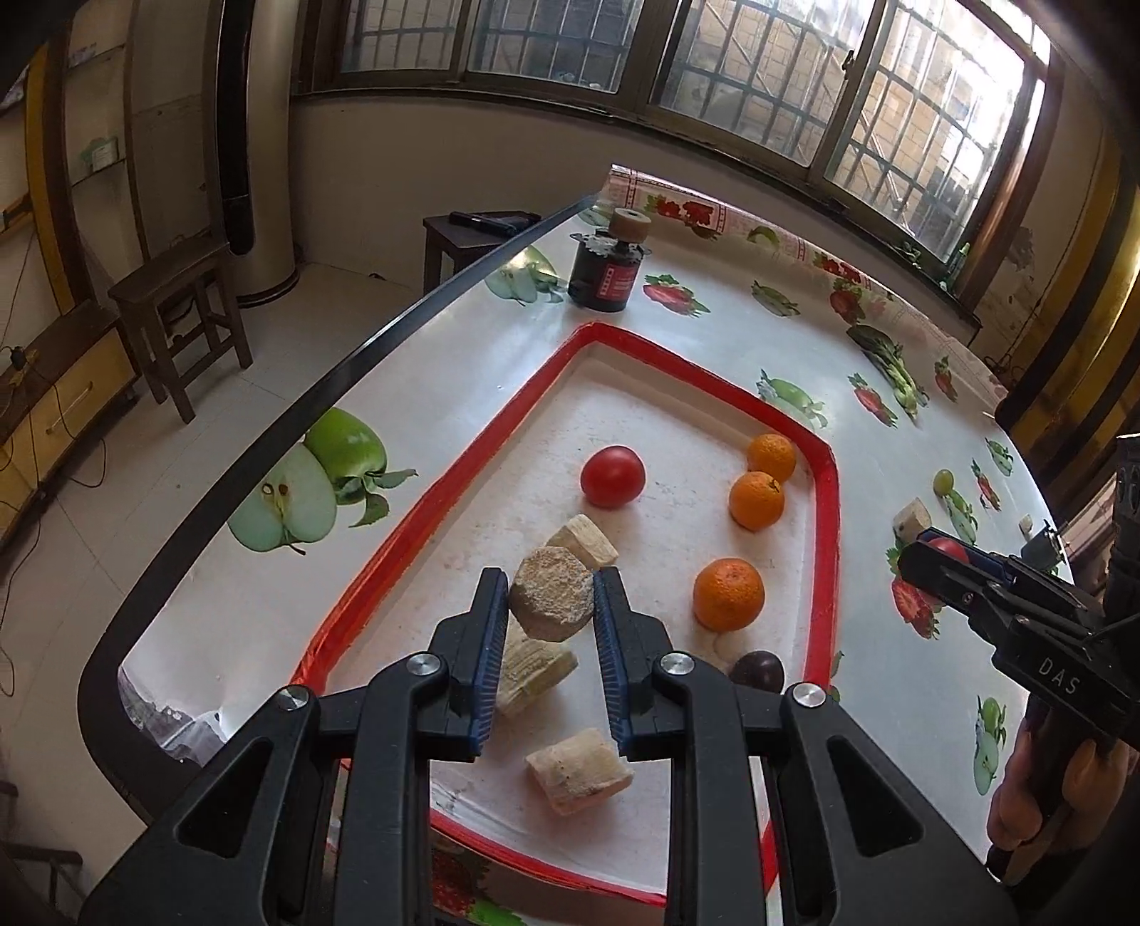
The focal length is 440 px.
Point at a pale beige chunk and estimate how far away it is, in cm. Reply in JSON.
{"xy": [552, 590], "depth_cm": 11.5}
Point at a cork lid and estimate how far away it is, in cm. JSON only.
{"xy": [627, 226], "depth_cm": 32.0}
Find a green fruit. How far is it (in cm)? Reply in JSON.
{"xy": [291, 506], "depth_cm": 18.3}
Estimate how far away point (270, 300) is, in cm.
150.7
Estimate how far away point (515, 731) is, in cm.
15.4
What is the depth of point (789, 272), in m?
0.54
